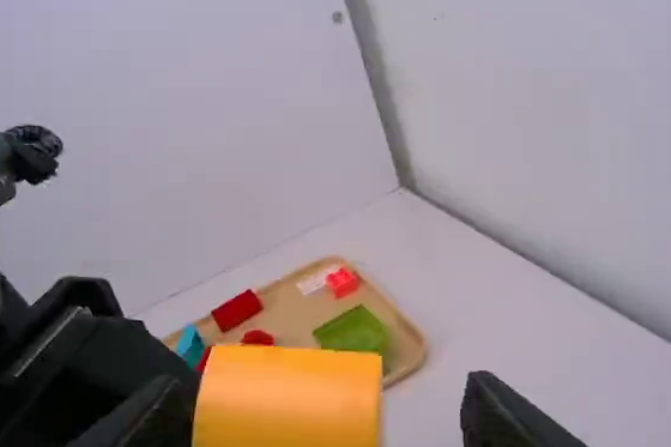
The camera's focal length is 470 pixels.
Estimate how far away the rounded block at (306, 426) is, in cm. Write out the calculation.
True size ≈ 3.3 cm
Edge pixels: (193, 426), (379, 426)
Size in pixels = 379 - 193 = 186 px
Distance = focal length · true size / size in pixels = 470 · 3.3 / 186 = 8.3 cm
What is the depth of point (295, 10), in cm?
69.8
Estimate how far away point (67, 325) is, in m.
0.130
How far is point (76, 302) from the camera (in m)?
0.141
